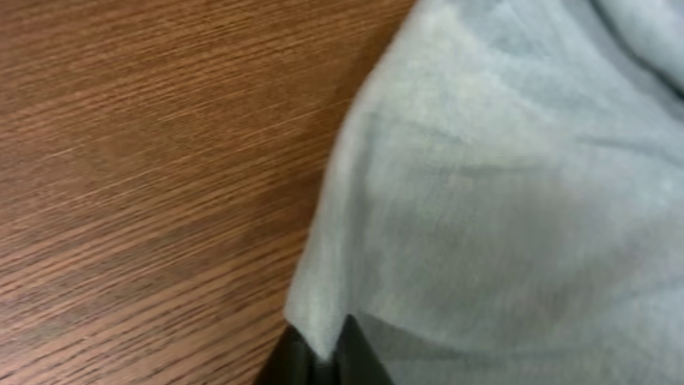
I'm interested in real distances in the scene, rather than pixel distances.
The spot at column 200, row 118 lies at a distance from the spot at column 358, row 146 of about 0.049 metres.
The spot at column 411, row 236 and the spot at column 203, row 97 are 0.076 metres apart.
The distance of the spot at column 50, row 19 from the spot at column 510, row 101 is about 0.150 metres.
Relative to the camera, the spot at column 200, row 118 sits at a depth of 0.117 metres.
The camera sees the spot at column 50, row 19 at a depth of 0.120 metres.
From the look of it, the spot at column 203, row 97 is 0.119 metres from the camera.
